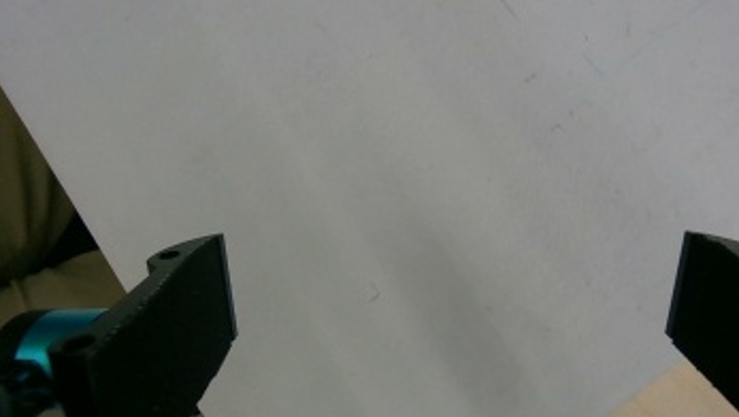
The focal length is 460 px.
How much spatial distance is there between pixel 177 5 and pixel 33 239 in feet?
1.080

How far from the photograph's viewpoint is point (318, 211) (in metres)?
0.229

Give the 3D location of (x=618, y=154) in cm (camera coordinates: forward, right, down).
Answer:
(21.1, 11.8, -2.6)

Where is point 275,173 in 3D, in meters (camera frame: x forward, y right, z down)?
(0.235, -0.046, -0.017)

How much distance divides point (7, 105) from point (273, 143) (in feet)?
1.030

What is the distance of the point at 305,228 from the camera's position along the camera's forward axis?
0.750 ft

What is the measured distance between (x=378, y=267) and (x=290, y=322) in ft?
0.162

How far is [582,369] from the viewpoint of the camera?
7.89 inches

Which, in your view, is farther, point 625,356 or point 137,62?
point 137,62

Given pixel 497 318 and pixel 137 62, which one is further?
pixel 137 62

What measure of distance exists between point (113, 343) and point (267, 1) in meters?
0.226

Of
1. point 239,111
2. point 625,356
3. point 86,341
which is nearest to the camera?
point 86,341

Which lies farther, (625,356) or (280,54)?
(280,54)

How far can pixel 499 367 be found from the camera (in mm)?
206

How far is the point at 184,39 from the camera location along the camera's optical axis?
0.253 metres

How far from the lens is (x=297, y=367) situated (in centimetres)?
21.9

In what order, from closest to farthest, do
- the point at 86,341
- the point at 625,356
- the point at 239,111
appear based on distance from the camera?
the point at 86,341 → the point at 625,356 → the point at 239,111

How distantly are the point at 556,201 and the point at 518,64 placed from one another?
0.070 m

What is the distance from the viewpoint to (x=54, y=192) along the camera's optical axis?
18.18 inches

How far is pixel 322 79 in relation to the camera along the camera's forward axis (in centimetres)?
23.8

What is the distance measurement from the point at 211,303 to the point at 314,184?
142 mm

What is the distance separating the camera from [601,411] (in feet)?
0.645

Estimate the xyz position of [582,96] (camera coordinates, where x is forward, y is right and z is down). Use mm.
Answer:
(218, 103, -54)
